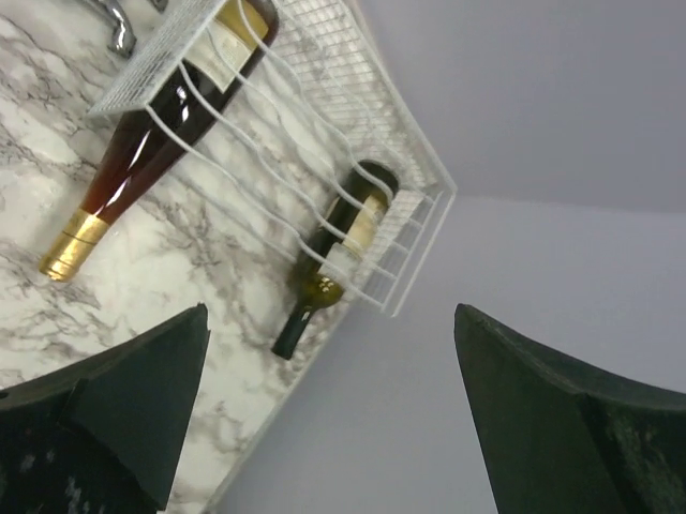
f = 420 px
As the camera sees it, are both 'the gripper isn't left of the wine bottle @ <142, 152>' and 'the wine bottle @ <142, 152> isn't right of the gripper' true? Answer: yes
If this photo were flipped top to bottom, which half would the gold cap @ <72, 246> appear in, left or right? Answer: left
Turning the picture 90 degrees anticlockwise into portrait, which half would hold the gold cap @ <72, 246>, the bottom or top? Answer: bottom
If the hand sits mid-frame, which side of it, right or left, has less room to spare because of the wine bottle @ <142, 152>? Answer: left
